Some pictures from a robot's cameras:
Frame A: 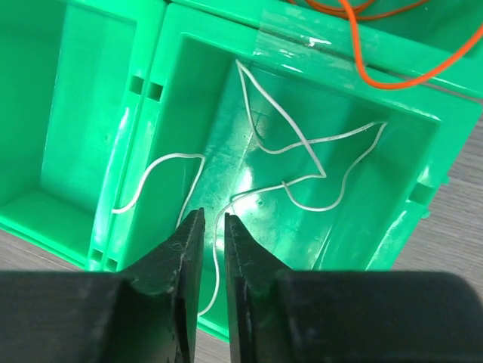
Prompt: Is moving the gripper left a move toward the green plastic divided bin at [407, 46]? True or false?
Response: false

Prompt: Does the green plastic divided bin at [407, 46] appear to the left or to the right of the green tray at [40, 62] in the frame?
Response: right

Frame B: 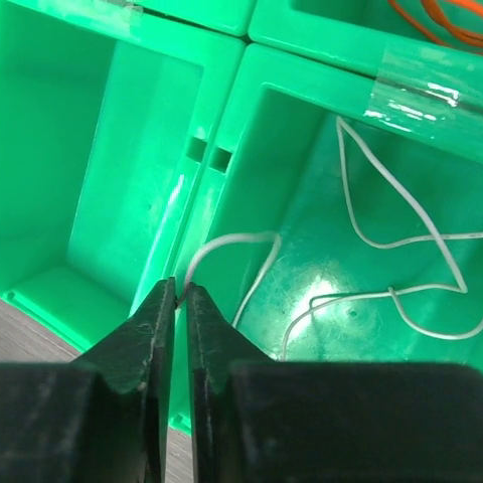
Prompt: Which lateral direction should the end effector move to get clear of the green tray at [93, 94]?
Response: right

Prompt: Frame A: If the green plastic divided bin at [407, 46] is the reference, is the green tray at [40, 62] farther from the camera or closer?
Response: farther

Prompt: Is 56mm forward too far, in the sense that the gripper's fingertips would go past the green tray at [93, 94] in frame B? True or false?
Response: false

